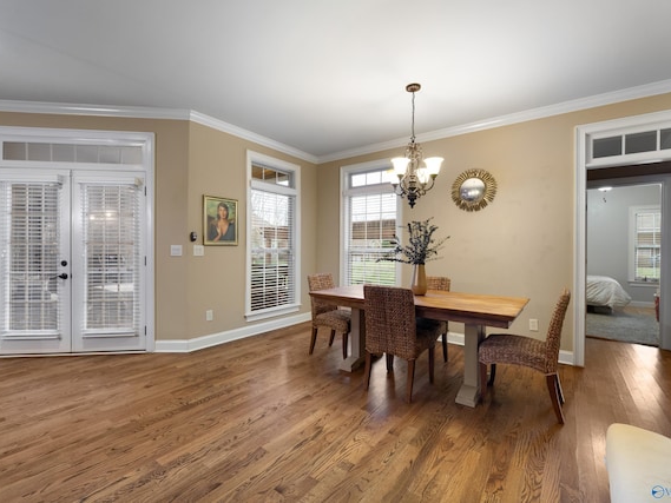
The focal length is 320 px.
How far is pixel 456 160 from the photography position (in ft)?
13.3

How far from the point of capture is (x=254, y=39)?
90.9 inches

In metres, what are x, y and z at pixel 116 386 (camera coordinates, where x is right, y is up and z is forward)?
(-1.88, -1.16, 2.64)

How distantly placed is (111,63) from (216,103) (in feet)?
3.22

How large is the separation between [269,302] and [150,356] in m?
1.69

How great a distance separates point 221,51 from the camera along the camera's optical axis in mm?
2444

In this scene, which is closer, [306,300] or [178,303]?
[178,303]

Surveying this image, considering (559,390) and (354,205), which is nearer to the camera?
(559,390)

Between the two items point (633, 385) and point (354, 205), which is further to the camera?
point (354, 205)

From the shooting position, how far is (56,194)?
3.33 m

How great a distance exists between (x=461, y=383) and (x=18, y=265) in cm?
465

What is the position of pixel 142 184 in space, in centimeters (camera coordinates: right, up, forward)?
(-220, 76, 351)

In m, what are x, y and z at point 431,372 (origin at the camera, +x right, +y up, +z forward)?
(0.85, -1.09, 2.89)

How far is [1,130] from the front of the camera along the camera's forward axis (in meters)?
3.22

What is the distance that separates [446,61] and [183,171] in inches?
114

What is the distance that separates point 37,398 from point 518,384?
3970 millimetres

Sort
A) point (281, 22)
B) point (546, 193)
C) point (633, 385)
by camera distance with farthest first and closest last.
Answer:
point (546, 193), point (633, 385), point (281, 22)

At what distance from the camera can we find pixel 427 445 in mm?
1966

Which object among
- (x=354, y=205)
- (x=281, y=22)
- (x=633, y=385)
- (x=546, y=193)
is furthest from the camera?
(x=354, y=205)

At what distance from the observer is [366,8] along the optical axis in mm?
2030

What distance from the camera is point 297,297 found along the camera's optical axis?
511 centimetres

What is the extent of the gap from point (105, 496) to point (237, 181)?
3.38 meters

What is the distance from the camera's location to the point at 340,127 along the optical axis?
4057mm
